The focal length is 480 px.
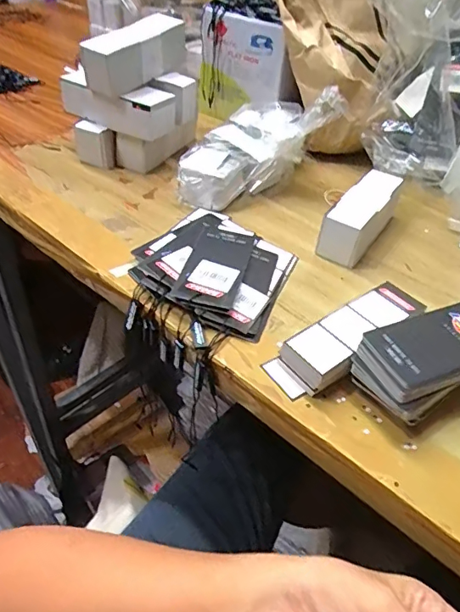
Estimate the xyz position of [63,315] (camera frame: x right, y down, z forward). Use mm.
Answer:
(-451, 26, 1310)

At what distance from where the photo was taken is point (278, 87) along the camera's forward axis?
0.622m

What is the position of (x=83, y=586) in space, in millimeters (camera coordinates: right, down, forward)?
(-79, 152, 262)

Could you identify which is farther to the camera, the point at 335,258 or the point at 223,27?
the point at 223,27

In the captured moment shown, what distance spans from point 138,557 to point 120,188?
37.6 cm

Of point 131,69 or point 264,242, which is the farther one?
point 131,69

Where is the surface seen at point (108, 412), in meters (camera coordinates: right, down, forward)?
(-0.267, 0.233, 1.061)

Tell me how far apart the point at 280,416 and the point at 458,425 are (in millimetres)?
121

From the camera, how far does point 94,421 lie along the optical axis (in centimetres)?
104.1

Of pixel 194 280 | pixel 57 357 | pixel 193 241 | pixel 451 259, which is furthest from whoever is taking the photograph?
pixel 57 357

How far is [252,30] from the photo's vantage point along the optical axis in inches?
23.44

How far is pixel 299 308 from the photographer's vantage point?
0.407 m

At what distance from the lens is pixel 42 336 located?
4.364 ft

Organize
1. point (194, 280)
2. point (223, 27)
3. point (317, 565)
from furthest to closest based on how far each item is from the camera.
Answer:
point (223, 27), point (194, 280), point (317, 565)

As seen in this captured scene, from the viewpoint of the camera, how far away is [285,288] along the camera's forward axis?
0.421m

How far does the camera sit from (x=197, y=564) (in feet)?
0.895

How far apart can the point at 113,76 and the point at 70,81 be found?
57mm

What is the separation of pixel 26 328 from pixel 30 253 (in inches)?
12.06

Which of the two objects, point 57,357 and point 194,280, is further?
point 57,357

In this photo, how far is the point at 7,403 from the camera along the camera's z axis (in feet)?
4.316

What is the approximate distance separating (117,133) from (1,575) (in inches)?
17.01

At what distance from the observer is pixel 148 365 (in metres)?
1.035
